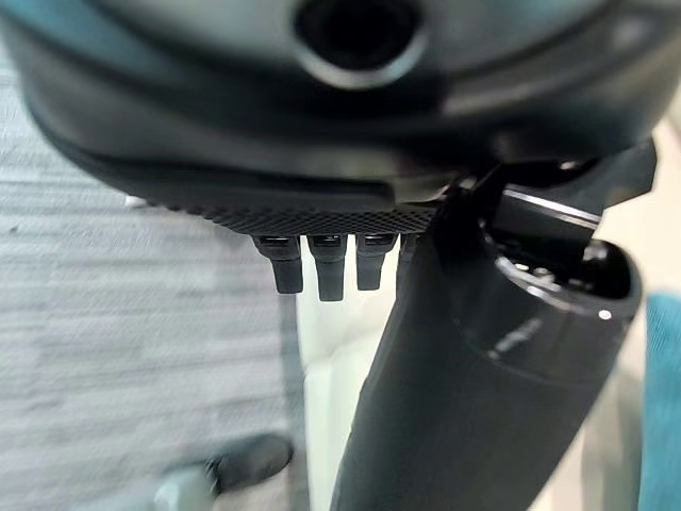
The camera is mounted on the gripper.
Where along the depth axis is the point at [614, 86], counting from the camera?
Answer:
About 4.7 cm.
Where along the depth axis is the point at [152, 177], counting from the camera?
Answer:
About 6.3 cm.
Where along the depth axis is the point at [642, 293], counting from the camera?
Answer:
About 5.7 cm.
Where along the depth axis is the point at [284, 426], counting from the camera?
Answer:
About 59.3 cm.
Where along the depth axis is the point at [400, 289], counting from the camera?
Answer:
About 8.2 cm.
